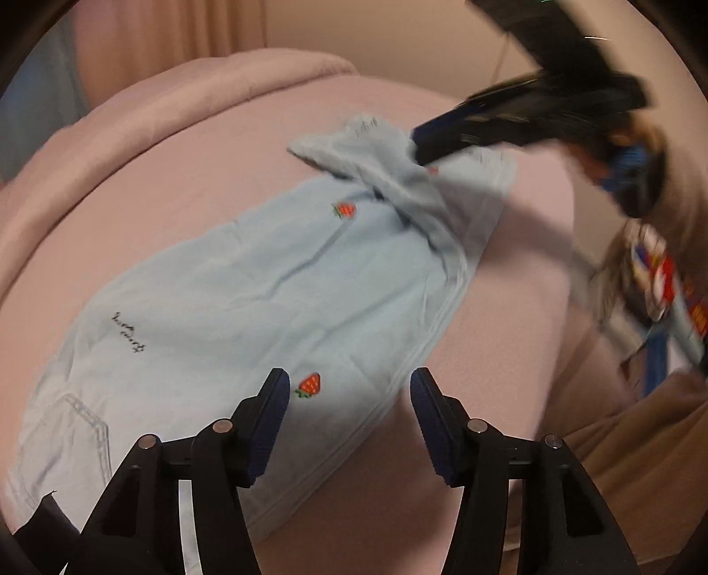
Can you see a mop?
no
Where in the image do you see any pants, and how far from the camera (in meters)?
(x=274, y=283), 0.173 m
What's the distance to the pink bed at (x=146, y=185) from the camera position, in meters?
0.249
